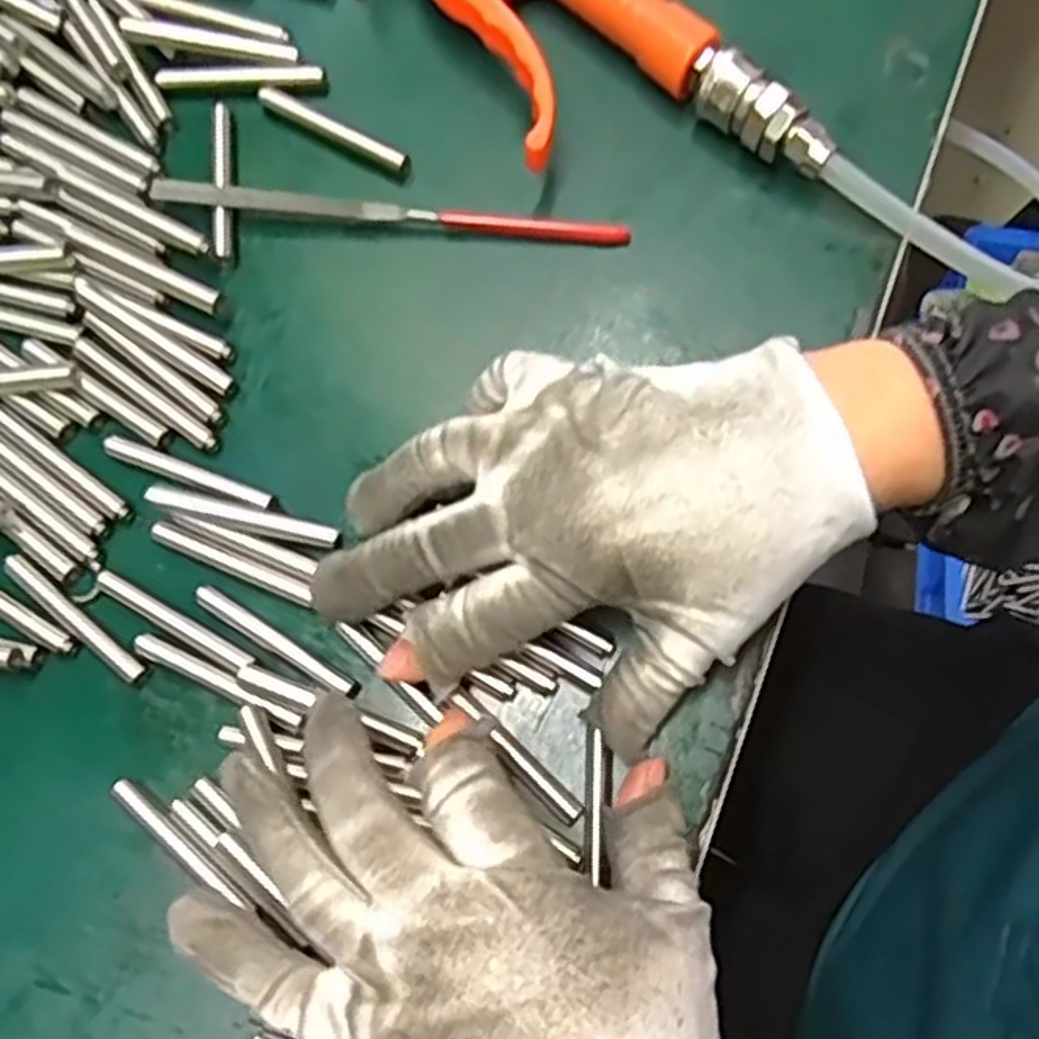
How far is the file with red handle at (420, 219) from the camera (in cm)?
32.9
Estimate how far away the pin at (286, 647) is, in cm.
30.0
